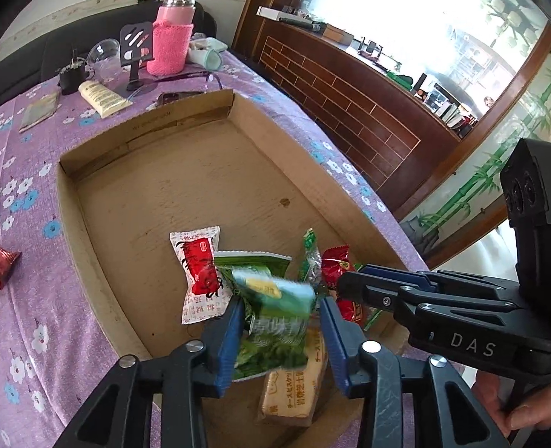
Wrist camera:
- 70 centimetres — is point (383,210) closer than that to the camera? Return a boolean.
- true
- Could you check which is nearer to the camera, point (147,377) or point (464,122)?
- point (147,377)
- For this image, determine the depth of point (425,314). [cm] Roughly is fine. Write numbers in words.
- seven centimetres
